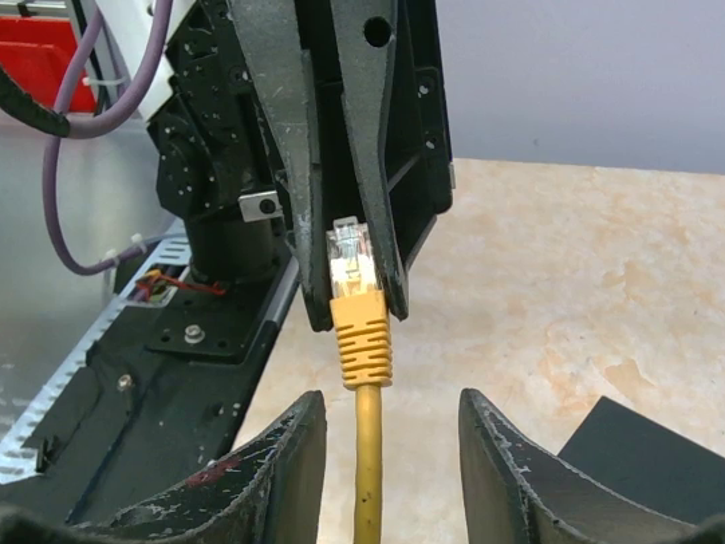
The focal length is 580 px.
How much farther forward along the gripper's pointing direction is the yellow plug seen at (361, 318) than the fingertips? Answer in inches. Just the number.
0.3
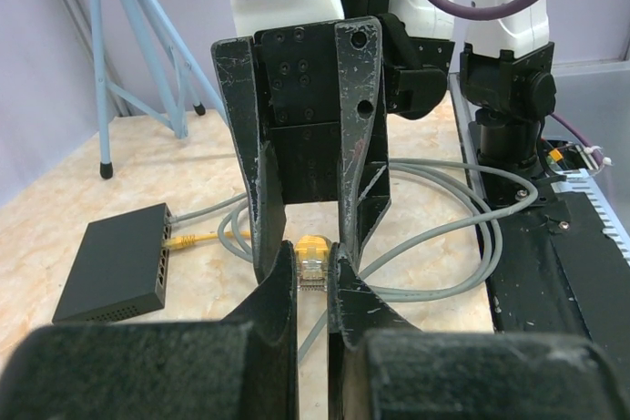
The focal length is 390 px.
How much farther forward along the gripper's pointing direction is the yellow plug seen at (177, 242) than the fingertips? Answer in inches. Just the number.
6.8
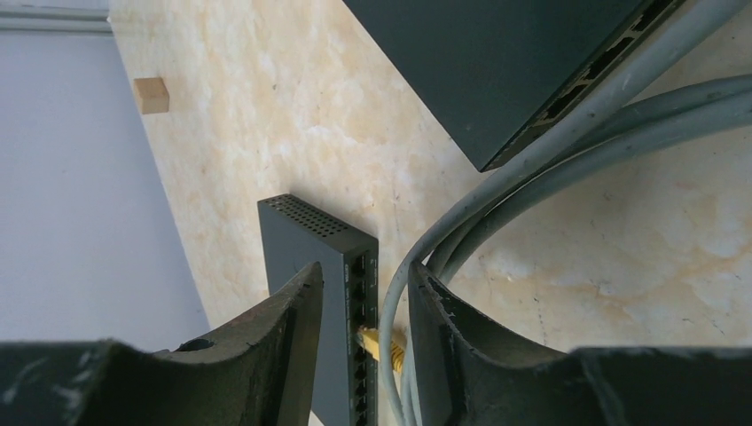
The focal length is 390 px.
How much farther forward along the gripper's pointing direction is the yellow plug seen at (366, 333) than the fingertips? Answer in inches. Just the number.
0.4
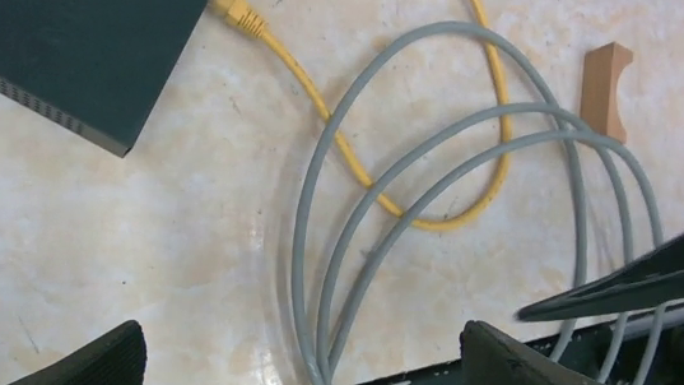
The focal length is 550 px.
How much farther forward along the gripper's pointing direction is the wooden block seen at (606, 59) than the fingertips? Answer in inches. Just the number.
12.3
